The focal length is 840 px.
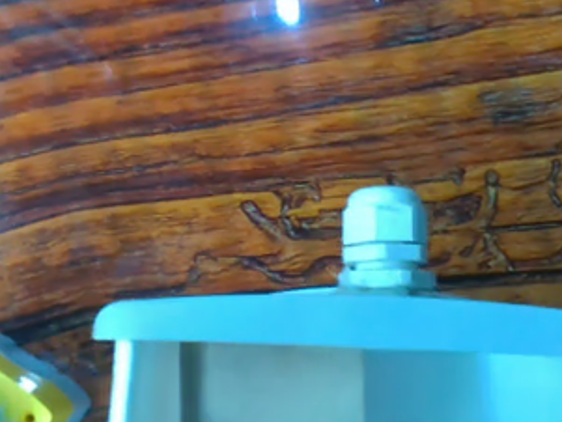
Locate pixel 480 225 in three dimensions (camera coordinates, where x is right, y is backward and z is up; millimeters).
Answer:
(103, -430, -7)

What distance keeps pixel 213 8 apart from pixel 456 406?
0.287 meters

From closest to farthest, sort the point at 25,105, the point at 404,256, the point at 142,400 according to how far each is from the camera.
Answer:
the point at 142,400, the point at 404,256, the point at 25,105

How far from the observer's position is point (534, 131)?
0.434 m

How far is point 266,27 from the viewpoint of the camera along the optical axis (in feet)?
1.481

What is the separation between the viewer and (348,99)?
443mm

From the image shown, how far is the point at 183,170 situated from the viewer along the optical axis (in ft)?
1.461

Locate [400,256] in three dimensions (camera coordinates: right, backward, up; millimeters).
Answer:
(37, -263, -14)

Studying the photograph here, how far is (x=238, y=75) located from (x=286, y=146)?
4.7cm

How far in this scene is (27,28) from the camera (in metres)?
0.460

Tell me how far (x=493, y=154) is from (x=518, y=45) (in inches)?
2.33

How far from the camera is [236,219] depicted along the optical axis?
44.0 cm

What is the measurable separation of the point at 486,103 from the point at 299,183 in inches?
4.18

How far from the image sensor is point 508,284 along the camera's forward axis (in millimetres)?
426

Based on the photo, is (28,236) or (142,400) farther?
(28,236)

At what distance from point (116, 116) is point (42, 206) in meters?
0.061

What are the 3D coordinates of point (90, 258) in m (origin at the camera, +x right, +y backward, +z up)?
(-0.099, -0.443, -0.025)

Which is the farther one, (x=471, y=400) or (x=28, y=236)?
(x=28, y=236)

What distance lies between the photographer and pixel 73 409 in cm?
40.1

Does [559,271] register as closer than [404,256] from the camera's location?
No

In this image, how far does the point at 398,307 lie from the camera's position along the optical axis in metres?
0.241

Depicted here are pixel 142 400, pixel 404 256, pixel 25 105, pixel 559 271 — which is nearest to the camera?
pixel 142 400

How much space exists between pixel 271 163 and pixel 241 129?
0.95 inches
